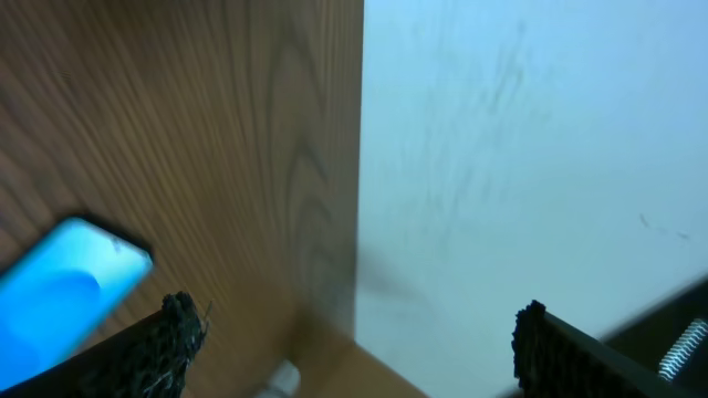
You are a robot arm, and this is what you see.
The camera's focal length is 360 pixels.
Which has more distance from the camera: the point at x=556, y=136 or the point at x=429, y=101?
The point at x=429, y=101.
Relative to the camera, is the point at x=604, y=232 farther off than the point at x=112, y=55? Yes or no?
Yes.
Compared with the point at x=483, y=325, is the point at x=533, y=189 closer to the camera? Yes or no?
Yes.
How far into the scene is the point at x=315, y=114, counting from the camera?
Approximately 35.5 centimeters.
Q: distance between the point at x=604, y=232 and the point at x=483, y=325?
Approximately 30.2 centimeters.
